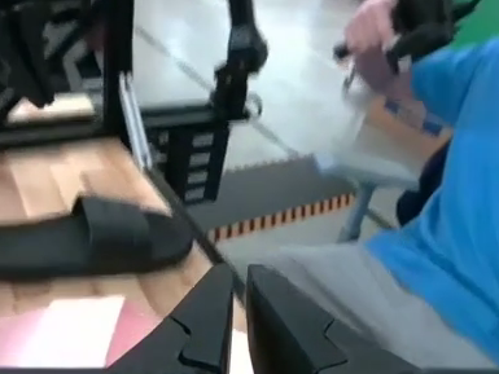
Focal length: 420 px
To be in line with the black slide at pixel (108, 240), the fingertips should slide 11.8 cm to the left.
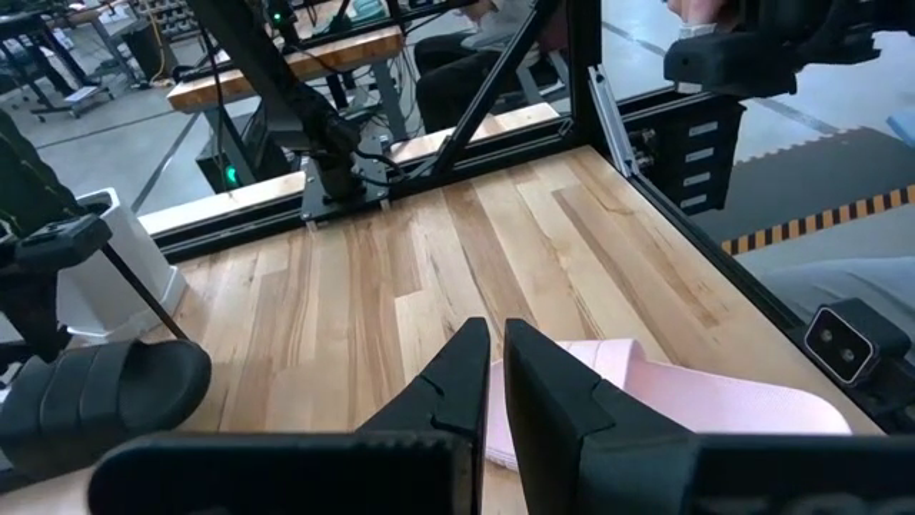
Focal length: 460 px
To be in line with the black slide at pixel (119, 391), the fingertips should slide 27.9 cm to the left.
